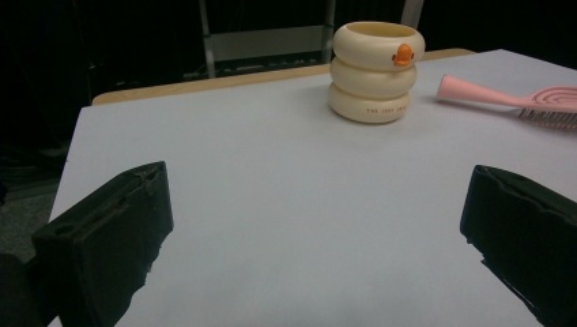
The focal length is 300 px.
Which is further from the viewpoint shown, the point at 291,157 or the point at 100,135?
the point at 100,135

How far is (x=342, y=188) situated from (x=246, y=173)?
0.09 metres

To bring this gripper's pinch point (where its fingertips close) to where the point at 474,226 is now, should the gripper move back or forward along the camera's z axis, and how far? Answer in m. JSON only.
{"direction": "back", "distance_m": 0.029}

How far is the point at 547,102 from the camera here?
0.36m

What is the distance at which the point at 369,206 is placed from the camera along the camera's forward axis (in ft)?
0.81

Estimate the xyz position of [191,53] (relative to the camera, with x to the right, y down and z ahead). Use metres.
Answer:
(-0.553, -0.625, 1.672)

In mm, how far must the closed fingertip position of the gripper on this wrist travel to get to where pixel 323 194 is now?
145

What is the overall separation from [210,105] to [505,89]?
0.45 meters

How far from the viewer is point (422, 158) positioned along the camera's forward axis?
0.994 feet

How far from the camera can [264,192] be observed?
25.6 cm

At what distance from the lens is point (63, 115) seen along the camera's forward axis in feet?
4.31

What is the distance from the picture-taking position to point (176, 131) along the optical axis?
335 millimetres

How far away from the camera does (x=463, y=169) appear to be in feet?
0.95

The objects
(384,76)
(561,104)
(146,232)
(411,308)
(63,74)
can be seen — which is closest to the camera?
(146,232)

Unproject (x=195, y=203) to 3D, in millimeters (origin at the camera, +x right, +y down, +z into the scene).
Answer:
(-77, 33, 243)

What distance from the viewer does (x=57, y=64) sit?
1.21 meters

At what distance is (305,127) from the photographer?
1.146 ft

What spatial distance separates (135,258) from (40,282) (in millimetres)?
18

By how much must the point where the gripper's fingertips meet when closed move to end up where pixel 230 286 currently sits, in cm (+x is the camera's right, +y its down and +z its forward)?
(-4.6, 7.0, 7.2)

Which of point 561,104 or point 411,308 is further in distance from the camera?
point 561,104

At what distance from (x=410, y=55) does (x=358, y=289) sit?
9.46 inches

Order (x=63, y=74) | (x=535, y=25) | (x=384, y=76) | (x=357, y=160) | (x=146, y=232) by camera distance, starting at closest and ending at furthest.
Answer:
(x=146, y=232) → (x=357, y=160) → (x=384, y=76) → (x=535, y=25) → (x=63, y=74)

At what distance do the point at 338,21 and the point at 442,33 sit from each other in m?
0.79

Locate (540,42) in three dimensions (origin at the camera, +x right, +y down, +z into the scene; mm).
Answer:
(908, -436, 1057)

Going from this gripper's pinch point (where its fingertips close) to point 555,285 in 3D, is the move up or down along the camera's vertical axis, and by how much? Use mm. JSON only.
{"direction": "down", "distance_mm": 18}

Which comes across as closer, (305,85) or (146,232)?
(146,232)

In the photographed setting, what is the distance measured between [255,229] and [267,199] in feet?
0.11
